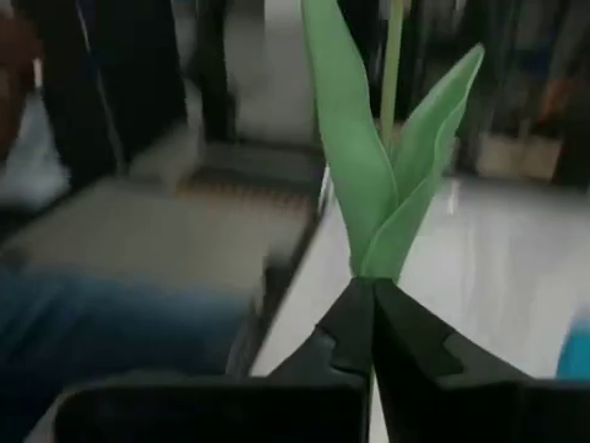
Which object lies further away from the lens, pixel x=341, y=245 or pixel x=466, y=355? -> pixel x=341, y=245
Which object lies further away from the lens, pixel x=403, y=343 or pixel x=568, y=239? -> pixel x=568, y=239
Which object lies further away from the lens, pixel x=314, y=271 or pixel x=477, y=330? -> pixel x=314, y=271
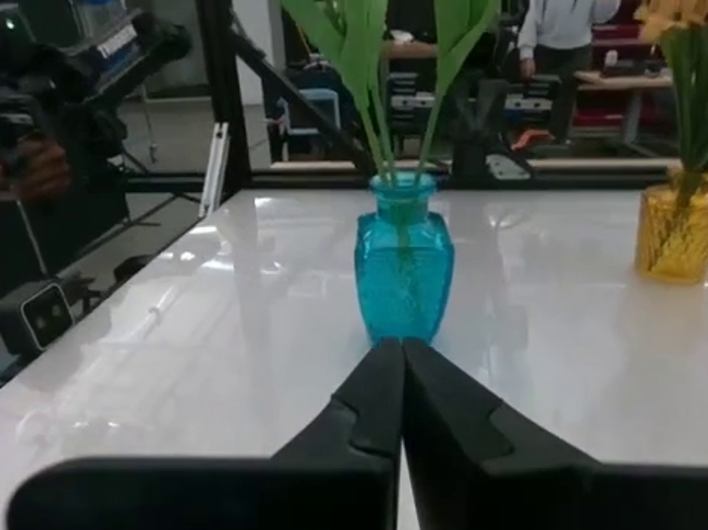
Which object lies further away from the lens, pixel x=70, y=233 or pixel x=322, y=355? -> pixel x=70, y=233
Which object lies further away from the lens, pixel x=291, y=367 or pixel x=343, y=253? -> pixel x=343, y=253
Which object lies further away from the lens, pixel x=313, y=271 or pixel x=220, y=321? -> pixel x=313, y=271
